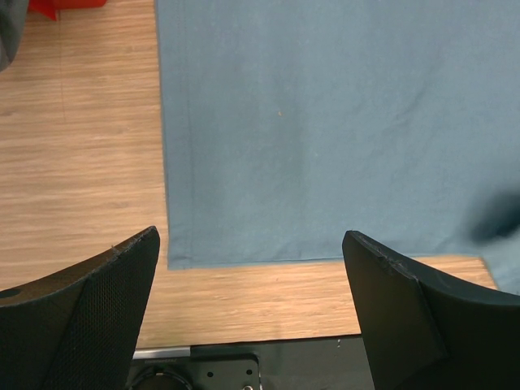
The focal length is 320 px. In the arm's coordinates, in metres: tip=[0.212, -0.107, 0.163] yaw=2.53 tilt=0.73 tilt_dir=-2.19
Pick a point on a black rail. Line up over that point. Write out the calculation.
Black rail: at (268, 357)
Spot straight below the gripper: (253, 192)
Offset right in the picture ≈ 0.014 m
Offset up in the picture ≈ -0.176 m
Picture right, in the arm's axes = (cos(yaw), sin(yaw)) = (cos(2.53), sin(2.53)) = (-0.819, 0.574)
Picture up, in the arm's axes = (-sin(yaw), cos(yaw)) = (-0.574, -0.819)
Move = offset right × picture right + offset up × picture up = 0.014 × (-0.819, 0.574) + (-0.176) × (-0.574, -0.819) = (0.090, 0.152) m
Goal = tip + move = (0.212, -0.107) + (0.090, 0.152) = (0.302, 0.045) m
Length of the move = √(0.090² + 0.152²) = 0.177 m
Already lined up (within 0.02 m)? 0.177 ≥ 0.02, so no
